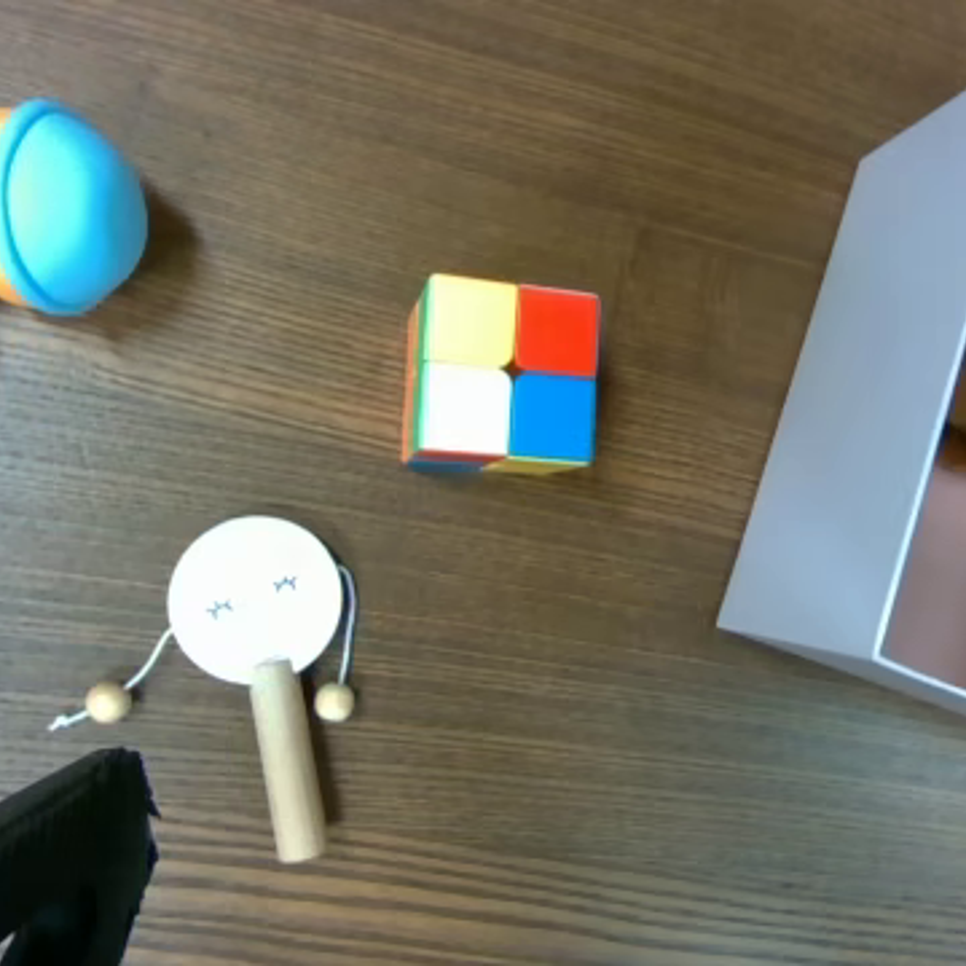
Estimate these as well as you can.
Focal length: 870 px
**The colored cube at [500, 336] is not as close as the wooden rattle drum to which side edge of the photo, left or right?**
left

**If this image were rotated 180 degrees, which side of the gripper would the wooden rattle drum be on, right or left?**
right

